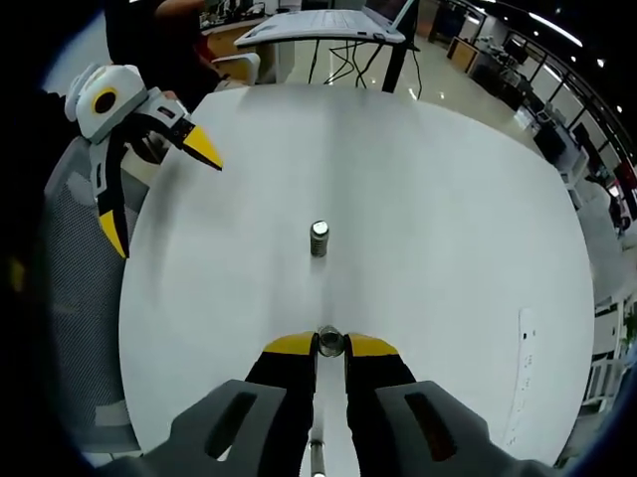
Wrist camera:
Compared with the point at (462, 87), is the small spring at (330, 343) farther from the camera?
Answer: no
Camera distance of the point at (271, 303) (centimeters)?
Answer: ~19.3 cm
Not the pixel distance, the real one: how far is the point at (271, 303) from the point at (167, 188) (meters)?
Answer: ~0.226 m
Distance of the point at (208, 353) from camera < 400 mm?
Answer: yes
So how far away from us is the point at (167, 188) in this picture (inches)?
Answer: ~9.1 in
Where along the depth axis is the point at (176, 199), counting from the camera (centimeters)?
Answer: ~22.6 cm
